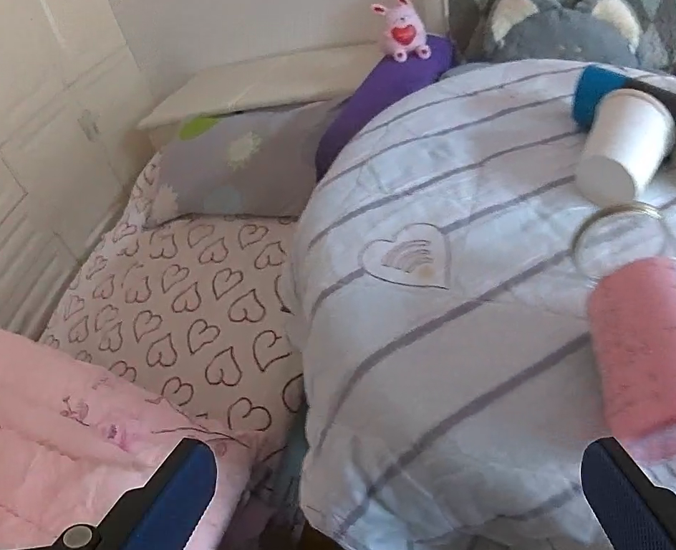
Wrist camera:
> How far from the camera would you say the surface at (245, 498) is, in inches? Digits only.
22.8
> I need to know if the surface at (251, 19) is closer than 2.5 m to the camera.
Yep
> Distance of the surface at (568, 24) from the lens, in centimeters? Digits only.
77.5
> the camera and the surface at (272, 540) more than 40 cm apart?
Yep
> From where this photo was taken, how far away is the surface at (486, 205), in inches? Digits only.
12.7
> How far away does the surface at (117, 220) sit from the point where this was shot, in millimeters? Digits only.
1817
